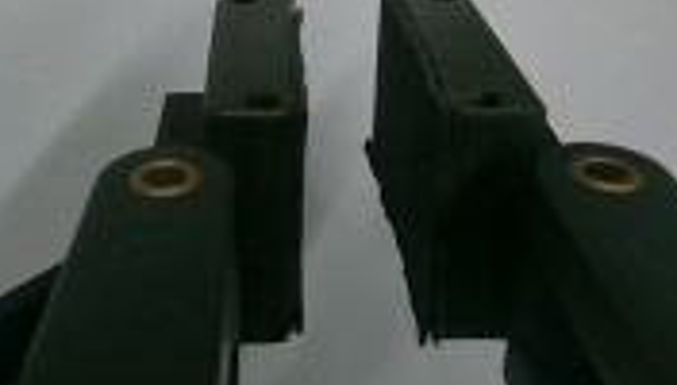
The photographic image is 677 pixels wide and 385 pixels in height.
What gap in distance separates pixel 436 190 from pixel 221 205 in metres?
0.02

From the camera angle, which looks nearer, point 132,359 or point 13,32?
point 132,359

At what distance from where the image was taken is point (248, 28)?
0.307 feet

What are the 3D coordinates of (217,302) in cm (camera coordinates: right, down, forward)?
(-0.9, 0.8, 6.1)

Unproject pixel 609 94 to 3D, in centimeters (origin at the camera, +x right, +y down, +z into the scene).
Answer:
(4.5, -1.7, 14.1)

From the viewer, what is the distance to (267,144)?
0.261 ft

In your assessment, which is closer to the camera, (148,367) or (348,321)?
(148,367)

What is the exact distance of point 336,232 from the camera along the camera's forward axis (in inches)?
4.80

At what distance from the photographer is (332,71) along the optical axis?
12.8 centimetres

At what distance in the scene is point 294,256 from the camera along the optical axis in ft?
0.28

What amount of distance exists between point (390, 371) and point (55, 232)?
49 millimetres

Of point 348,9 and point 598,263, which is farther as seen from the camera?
point 348,9

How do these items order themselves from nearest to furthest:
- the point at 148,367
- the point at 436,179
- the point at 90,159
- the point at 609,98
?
the point at 148,367 → the point at 436,179 → the point at 90,159 → the point at 609,98

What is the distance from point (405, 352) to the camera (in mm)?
120

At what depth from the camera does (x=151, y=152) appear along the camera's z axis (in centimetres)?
7.7

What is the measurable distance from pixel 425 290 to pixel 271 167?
21 mm

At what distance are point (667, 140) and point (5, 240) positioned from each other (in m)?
0.10

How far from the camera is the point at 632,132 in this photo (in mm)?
140

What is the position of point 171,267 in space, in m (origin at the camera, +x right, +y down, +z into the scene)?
(-0.013, 0.006, 0.064)

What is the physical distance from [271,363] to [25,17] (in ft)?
0.20

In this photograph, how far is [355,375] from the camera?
11.7 centimetres

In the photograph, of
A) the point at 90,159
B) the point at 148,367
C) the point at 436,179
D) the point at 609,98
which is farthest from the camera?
the point at 609,98
